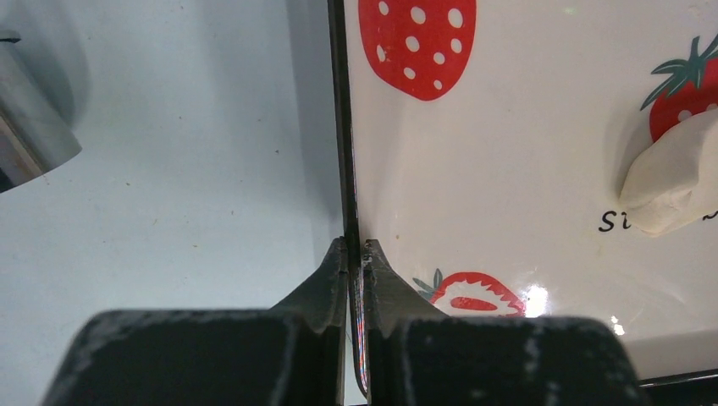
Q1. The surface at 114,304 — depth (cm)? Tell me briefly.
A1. 16.1 centimetres.

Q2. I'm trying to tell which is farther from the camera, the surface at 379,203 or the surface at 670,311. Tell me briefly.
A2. The surface at 670,311 is the more distant one.

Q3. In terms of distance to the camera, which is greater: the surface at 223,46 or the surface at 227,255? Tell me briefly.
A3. The surface at 227,255 is more distant.

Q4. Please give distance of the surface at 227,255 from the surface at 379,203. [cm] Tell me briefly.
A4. It comes to 7.0 centimetres.

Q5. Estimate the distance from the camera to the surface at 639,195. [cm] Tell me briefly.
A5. I'd estimate 15.8 centimetres.

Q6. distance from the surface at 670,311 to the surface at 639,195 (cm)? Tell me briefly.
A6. Around 9.4 centimetres.

